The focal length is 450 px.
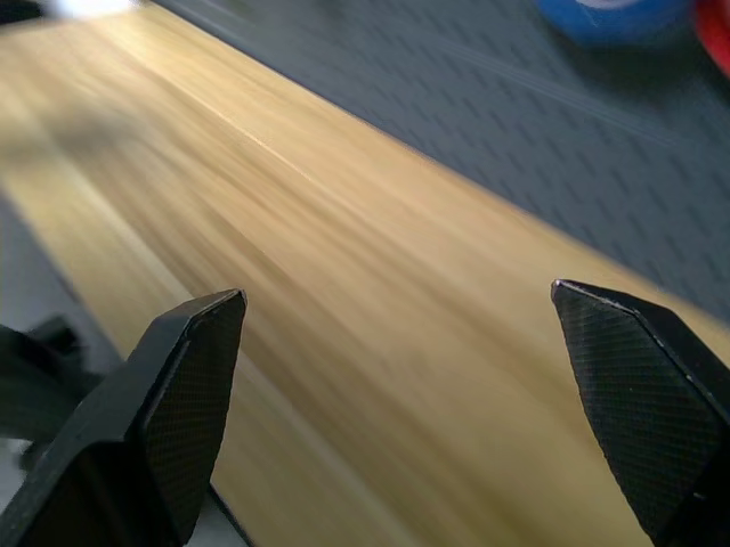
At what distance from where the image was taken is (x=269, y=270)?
0.314m

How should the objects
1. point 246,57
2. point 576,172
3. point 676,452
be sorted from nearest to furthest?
1. point 676,452
2. point 576,172
3. point 246,57

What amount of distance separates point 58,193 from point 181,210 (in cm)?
11.2

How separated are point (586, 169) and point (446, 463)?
21.5cm

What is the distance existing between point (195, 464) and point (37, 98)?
1.845 feet

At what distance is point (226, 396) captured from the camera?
89 millimetres

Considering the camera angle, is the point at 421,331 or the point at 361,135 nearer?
the point at 421,331

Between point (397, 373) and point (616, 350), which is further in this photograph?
point (397, 373)

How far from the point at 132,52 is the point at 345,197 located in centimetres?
40.2

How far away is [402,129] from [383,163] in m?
0.037

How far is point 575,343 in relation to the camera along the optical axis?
93 millimetres

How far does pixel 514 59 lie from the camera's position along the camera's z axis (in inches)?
11.92

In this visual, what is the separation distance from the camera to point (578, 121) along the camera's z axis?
0.292 m

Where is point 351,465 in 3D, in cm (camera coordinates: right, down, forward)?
(-0.4, 9.8, 22.6)

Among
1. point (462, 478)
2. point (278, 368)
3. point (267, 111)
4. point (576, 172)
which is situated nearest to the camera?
point (462, 478)

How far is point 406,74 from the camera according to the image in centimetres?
37.8

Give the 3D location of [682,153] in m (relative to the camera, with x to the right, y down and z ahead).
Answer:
(0.186, -0.068, 0.257)

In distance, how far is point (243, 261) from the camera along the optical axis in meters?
0.320

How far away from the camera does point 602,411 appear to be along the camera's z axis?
3.27 inches

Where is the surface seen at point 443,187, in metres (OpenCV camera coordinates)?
(0.071, -0.072, 0.386)

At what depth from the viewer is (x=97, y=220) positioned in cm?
34.8

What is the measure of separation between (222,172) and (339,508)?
0.290 m

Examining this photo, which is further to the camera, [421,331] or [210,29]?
[210,29]
